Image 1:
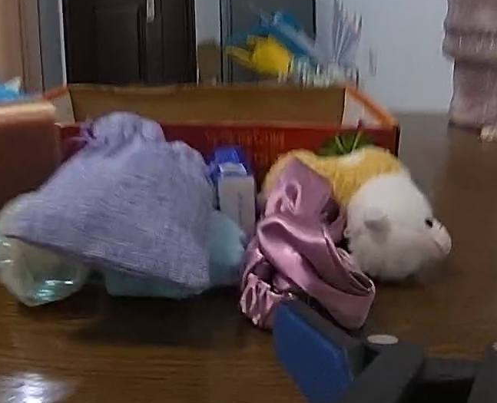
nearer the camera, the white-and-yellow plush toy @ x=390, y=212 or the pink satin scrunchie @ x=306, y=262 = pink satin scrunchie
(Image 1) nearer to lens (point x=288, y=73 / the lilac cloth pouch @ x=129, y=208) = lilac cloth pouch @ x=129, y=208
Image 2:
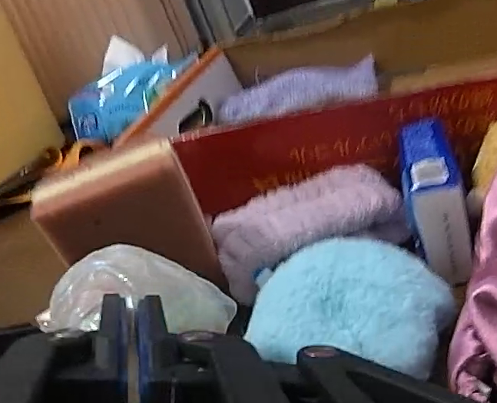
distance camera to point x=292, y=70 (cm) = 50.6
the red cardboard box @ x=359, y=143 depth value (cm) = 32.0
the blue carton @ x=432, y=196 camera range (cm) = 24.0
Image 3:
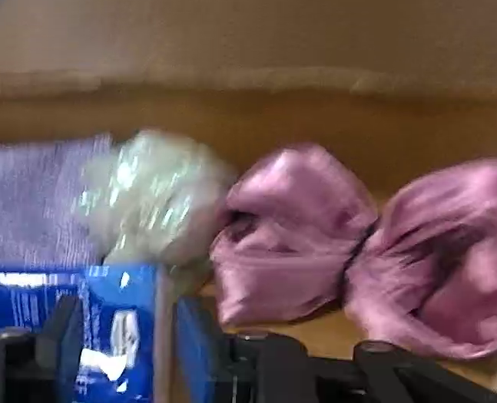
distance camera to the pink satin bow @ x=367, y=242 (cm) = 20.6
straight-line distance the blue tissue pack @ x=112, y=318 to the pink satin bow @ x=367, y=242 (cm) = 9.5
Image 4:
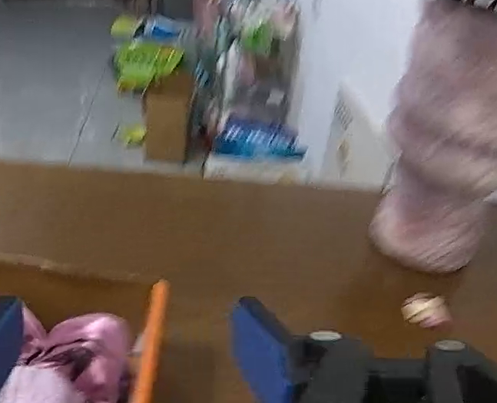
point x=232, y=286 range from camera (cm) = 46.9
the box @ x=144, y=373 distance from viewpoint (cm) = 28.5
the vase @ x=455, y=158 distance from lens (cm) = 46.2
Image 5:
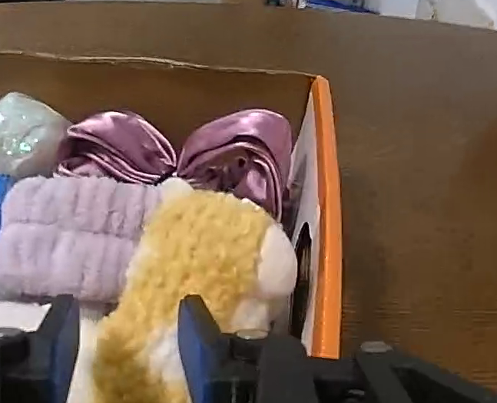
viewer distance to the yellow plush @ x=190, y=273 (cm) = 17.9
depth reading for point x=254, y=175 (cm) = 24.7
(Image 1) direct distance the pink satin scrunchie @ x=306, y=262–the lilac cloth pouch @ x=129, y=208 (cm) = 9.0
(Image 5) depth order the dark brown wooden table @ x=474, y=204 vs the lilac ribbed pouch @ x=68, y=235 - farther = dark brown wooden table
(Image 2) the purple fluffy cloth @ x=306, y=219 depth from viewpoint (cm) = 28.6
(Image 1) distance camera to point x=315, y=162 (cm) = 39.7
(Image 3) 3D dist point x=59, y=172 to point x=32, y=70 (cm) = 14.2
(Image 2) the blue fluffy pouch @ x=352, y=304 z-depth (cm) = 22.5
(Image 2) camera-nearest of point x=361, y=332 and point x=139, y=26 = point x=361, y=332
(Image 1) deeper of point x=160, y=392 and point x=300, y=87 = point x=300, y=87
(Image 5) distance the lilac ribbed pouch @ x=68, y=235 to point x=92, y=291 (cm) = 2.8
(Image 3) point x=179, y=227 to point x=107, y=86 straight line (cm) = 6.8
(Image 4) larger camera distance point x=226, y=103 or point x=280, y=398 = point x=226, y=103
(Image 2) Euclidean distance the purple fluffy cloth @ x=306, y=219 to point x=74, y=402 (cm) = 20.8
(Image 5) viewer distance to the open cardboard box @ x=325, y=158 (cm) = 23.0
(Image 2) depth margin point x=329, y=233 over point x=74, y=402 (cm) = 19.4
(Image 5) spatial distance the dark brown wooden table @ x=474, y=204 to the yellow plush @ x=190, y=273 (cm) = 21.6
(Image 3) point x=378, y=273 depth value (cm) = 20.3
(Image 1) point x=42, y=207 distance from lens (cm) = 25.8
